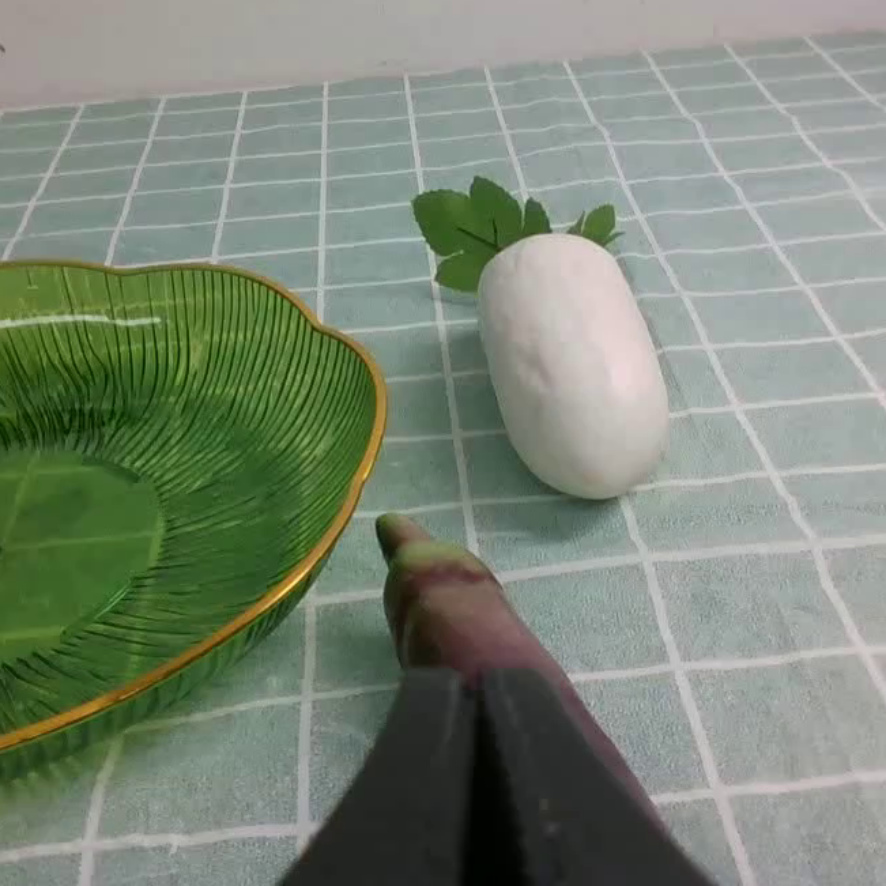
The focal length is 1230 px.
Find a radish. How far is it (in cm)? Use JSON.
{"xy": [575, 365], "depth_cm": 36.2}
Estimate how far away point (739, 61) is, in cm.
72.1
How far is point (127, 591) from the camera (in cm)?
35.6
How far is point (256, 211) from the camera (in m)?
0.592
